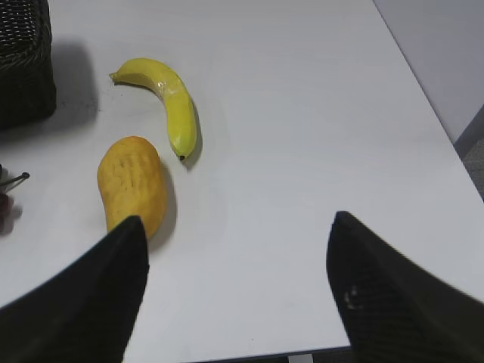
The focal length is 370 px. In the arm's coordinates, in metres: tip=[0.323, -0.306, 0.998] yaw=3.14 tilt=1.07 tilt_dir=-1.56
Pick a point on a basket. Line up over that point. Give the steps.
Basket: at (27, 87)
Spot straight below the gripper: below the image
Gap right in the image ≈ -0.224 m
Gap up in the image ≈ 0.261 m
Image right, in the arm's axes = (cos(yaw), sin(yaw)) = (cos(3.14), sin(3.14)) = (-1.000, 0.002)
Image up, in the arm's axes = (-sin(yaw), cos(yaw)) = (-0.002, -1.000)
Move = gap right × image right + gap up × image up = -0.224 × (-1.000, 0.002) + 0.261 × (-0.002, -1.000) = (0.223, -0.261) m
Target = tip + move = (0.323, -0.306) + (0.223, -0.261) = (0.546, -0.567) m
Length of the move = √(0.223² + (-0.261)²) = 0.343 m
Lined up before moving (within 0.02 m)? 0.343 ≥ 0.02, so no
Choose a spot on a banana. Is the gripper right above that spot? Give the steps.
Banana: at (145, 72)
Spot straight below the gripper: below the image
Gap right in the image ≈ -0.116 m
Gap up in the image ≈ 0.323 m
Image right, in the arm's axes = (cos(yaw), sin(yaw)) = (cos(3.14), sin(3.14)) = (-1.000, 0.002)
Image up, in the arm's axes = (-sin(yaw), cos(yaw)) = (-0.002, -1.000)
Move = gap right × image right + gap up × image up = -0.116 × (-1.000, 0.002) + 0.323 × (-0.002, -1.000) = (0.115, -0.323) m
Target = tip + move = (0.323, -0.306) + (0.115, -0.323) = (0.438, -0.629) m
Length of the move = √(0.115² + (-0.323)²) = 0.343 m
Lined up (within 0.02 m)? 0.343 ≥ 0.02, so no
